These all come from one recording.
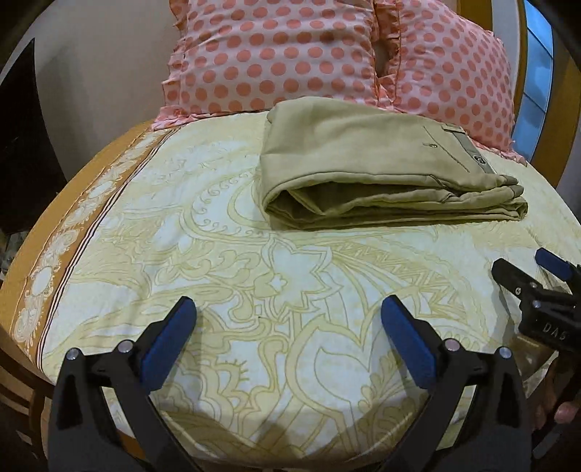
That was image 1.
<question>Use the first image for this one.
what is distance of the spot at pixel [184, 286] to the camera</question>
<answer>142mm</answer>
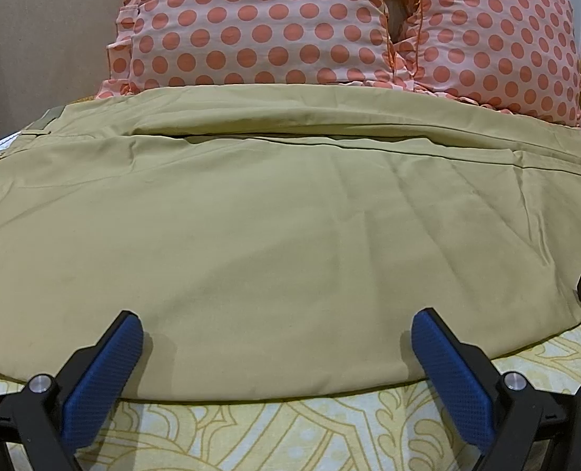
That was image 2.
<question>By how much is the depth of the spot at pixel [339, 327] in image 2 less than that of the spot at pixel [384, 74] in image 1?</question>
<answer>302mm</answer>
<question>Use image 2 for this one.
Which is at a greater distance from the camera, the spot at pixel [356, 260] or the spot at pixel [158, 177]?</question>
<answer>the spot at pixel [158, 177]</answer>
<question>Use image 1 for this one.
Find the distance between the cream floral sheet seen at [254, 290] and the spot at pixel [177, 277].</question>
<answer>58mm</answer>
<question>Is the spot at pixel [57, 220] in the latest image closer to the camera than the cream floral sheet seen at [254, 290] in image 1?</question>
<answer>no</answer>
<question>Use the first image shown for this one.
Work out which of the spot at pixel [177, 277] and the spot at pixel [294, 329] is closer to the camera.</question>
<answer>the spot at pixel [294, 329]</answer>
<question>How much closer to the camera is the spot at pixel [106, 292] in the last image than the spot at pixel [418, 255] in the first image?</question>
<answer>25mm</answer>
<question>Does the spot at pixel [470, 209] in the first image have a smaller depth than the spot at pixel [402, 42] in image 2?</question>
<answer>yes</answer>
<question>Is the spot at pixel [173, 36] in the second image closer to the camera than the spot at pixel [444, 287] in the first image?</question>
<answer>no</answer>
